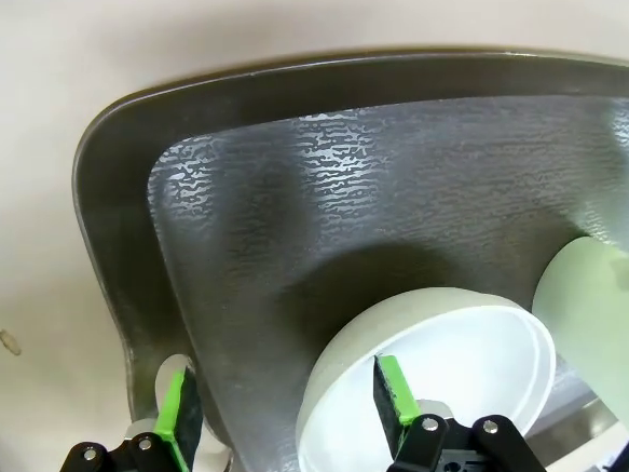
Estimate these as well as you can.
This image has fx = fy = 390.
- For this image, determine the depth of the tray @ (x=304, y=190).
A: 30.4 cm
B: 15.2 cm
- B: 15.2 cm
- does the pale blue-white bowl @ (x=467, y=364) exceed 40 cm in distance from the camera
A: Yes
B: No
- B: No
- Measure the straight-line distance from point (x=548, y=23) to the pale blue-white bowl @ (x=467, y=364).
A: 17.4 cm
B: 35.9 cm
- A: 17.4 cm
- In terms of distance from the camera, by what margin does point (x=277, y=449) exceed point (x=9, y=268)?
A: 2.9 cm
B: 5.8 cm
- B: 5.8 cm
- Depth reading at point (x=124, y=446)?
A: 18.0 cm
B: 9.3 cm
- B: 9.3 cm
